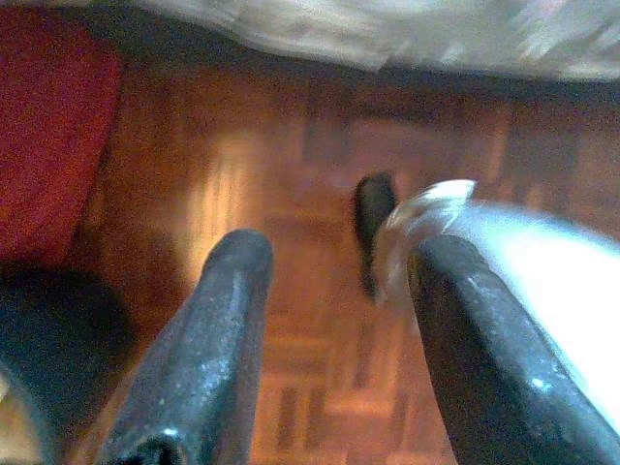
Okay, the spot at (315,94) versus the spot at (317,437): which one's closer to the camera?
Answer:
the spot at (315,94)
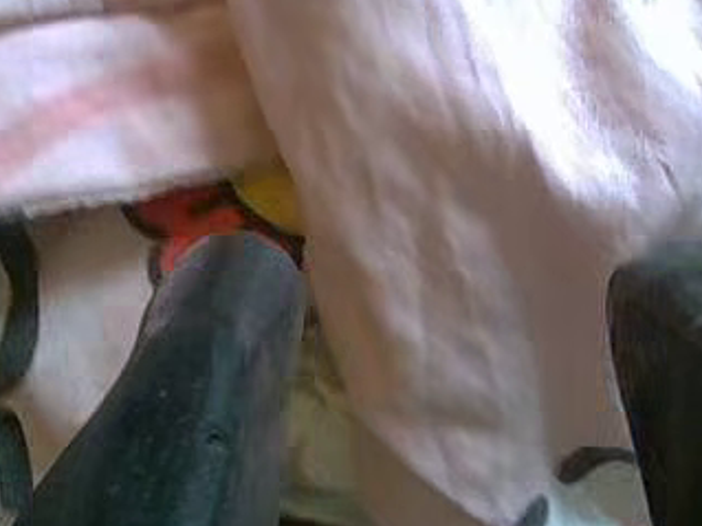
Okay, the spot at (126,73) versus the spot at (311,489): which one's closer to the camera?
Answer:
the spot at (126,73)
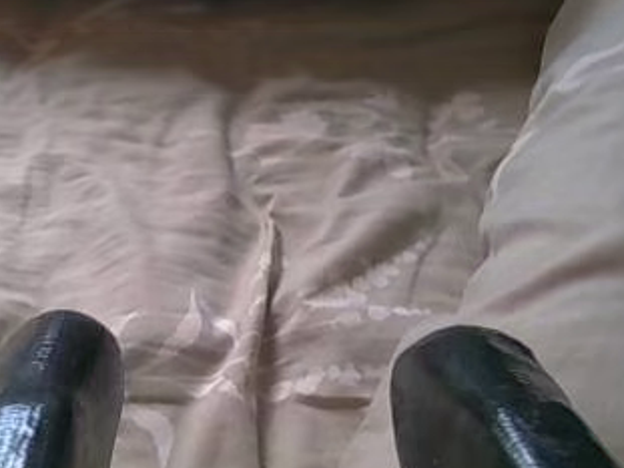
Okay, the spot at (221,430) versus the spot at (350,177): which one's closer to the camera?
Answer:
the spot at (221,430)
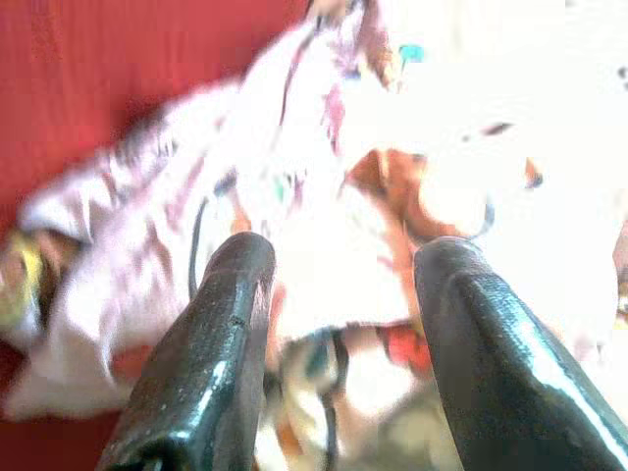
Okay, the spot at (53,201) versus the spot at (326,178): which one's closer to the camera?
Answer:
the spot at (53,201)
